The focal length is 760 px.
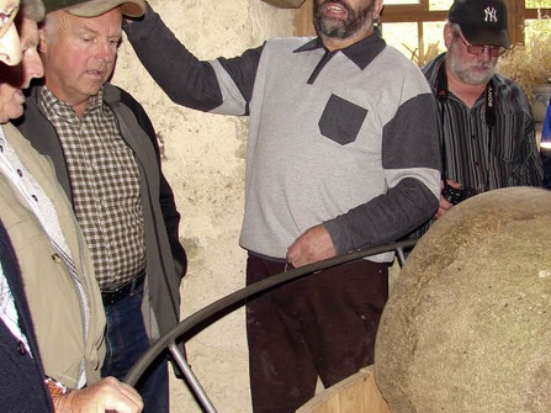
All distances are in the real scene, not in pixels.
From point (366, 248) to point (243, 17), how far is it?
0.93 metres

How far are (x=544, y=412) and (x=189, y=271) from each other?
4.90 feet

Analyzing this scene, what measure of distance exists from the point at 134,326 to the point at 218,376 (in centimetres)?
53

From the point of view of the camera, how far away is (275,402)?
2574 mm

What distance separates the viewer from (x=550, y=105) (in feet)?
10.7

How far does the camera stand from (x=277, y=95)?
2489 mm

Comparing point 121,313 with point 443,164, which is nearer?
point 121,313

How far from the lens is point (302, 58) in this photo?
2.53 meters

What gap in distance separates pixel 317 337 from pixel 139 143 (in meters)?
0.84

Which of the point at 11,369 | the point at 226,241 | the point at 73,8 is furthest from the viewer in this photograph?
the point at 226,241

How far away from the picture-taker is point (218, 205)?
2702 mm

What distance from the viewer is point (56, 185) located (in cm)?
177

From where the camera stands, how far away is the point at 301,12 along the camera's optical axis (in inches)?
119

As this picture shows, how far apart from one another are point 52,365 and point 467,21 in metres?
2.19

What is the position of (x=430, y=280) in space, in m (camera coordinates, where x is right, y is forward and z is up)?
(0.37, 1.77, -0.17)

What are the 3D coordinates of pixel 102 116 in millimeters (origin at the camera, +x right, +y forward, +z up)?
(-514, 2310, 268)

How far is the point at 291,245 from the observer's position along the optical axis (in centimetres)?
233

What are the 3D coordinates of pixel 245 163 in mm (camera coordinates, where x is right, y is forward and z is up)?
(-103, 2675, 151)

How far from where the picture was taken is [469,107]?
2.96 m

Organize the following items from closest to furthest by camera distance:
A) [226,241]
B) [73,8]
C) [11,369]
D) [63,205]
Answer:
1. [11,369]
2. [63,205]
3. [73,8]
4. [226,241]

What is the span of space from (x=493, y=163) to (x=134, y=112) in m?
1.37

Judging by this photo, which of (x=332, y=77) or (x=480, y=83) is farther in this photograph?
(x=480, y=83)

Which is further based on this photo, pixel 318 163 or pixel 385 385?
pixel 318 163
